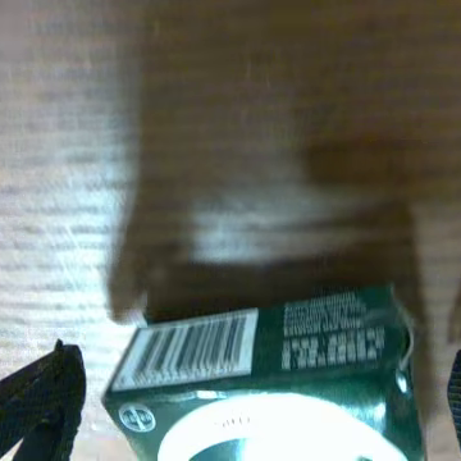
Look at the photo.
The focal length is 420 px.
Prompt: distance camera the green box seen at (270,352)
Answer in millimeters.
Response: 80

